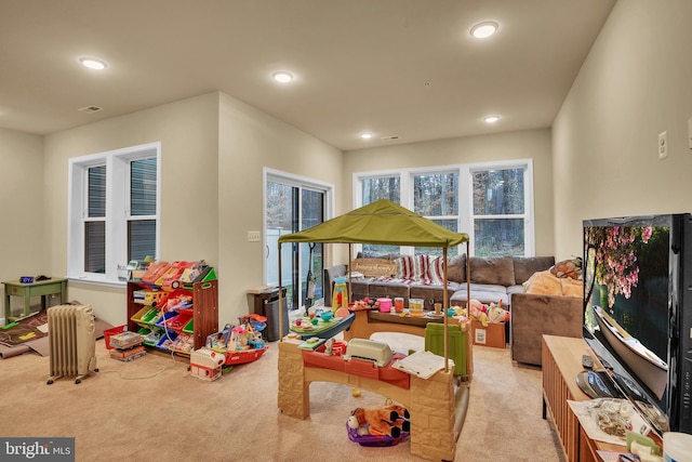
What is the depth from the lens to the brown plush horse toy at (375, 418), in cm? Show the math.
Edge pixels: (348, 420), (410, 420)
Physical size across the line of sight ≈ 38.2 cm
Apparent size = 410 − 348 = 62 px
Focal length ≈ 330 px
Depth = focal length × physical size / apparent size = 330 × 38.2 / 62 = 203.3 cm
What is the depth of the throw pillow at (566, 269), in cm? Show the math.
Edge pixels: (549, 270), (582, 270)
Physical size across the line of sight ≈ 31.5 cm
Apparent size = 582 − 549 = 33 px
Depth = focal length × physical size / apparent size = 330 × 31.5 / 33 = 315.0 cm
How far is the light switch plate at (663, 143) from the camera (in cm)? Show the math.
Edge pixels: (662, 132), (663, 159)
Physical size across the line of sight ≈ 13.2 cm
Apparent size = √((663 − 662)² + (159 − 132)²) = 27 px
Depth = focal length × physical size / apparent size = 330 × 13.2 / 27 = 161.3 cm
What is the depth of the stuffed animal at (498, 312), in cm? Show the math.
Edge pixels: (487, 313), (510, 313)
Physical size across the line of sight ≈ 24.5 cm
Apparent size = 510 − 487 = 23 px
Depth = focal length × physical size / apparent size = 330 × 24.5 / 23 = 351.5 cm
